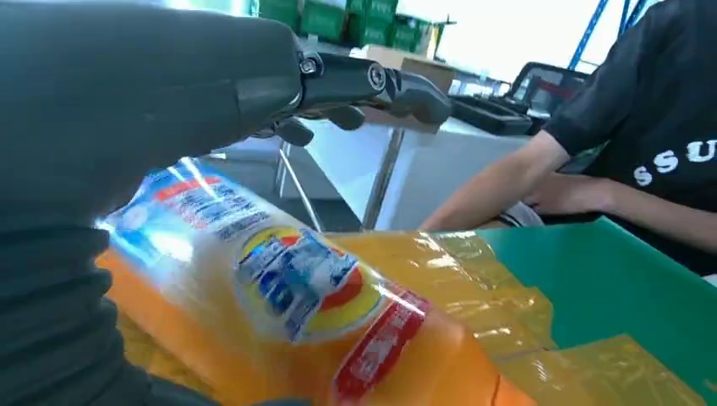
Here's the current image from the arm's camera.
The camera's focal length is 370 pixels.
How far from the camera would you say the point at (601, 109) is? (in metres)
0.571 metres, roughly.
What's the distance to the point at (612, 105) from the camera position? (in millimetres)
It's about 567 millimetres away.
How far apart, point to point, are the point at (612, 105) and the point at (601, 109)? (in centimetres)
About 1.6 centimetres, straight-line.
